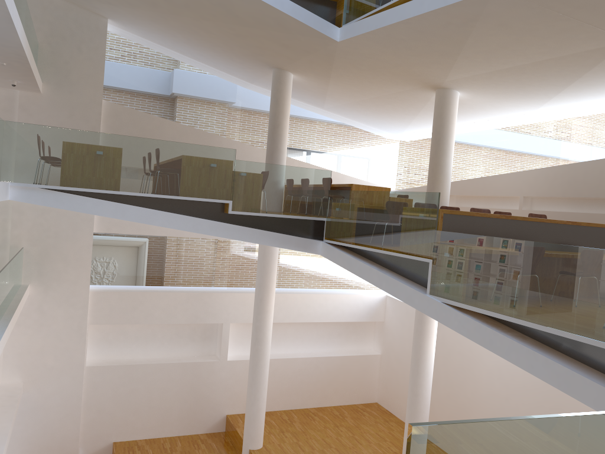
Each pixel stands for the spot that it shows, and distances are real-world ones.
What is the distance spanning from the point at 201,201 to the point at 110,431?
681cm

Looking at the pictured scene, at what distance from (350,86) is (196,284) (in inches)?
228

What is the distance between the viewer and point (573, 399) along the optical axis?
29.0ft

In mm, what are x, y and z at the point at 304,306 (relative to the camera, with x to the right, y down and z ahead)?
(53, 2024, 13347)

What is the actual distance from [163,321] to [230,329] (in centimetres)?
180

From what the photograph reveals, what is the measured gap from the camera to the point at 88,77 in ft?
35.8

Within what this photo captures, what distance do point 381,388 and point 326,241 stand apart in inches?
289

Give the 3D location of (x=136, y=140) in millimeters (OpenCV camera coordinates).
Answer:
(-2297, -1195, 7235)

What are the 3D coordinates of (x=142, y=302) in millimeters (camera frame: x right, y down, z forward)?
(-3590, 1705, 11769)

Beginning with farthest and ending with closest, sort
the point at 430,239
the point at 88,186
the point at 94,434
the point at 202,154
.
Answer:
the point at 94,434 > the point at 202,154 > the point at 88,186 > the point at 430,239

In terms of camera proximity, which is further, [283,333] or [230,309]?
[283,333]

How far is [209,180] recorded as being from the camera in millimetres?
7674

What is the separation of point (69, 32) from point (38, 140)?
5068mm

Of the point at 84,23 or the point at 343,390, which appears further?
the point at 343,390

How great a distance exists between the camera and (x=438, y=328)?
12.2 metres

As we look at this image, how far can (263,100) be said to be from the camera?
1281cm

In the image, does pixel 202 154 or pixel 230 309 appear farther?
pixel 230 309

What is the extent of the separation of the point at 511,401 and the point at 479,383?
89 centimetres

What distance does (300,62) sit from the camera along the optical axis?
9976 mm

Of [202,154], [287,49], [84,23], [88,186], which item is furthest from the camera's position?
[84,23]

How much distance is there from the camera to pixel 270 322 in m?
11.0

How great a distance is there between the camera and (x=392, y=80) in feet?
32.1

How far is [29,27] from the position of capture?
28.8 feet
